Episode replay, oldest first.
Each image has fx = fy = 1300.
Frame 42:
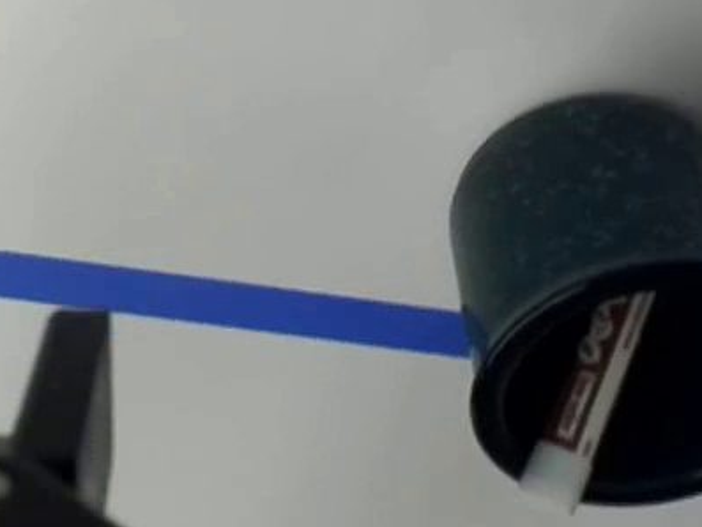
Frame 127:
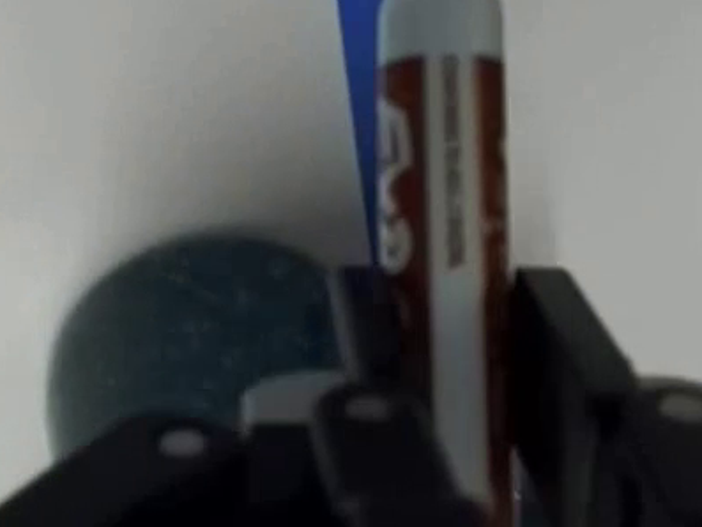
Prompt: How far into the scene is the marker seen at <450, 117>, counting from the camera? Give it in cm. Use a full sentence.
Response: The marker seen at <450, 117> appears at a camera distance of 17.4 cm.

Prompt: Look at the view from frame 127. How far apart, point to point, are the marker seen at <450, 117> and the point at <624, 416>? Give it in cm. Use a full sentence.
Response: In the real scene, the marker seen at <450, 117> and the point at <624, 416> are separated by 5.6 cm, point to point.

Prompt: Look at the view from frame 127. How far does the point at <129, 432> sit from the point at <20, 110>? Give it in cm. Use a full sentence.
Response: The vector from the point at <20, 110> to the point at <129, 432> has a length of 21.2 cm.

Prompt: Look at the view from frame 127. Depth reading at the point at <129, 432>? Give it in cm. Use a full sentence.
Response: The picture puts the point at <129, 432> at a depth of 11.9 cm.

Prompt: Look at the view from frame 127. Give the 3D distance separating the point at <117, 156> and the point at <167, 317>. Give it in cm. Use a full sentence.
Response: The estimated distance from the point at <167, 317> to the point at <117, 156> is 4.3 cm.

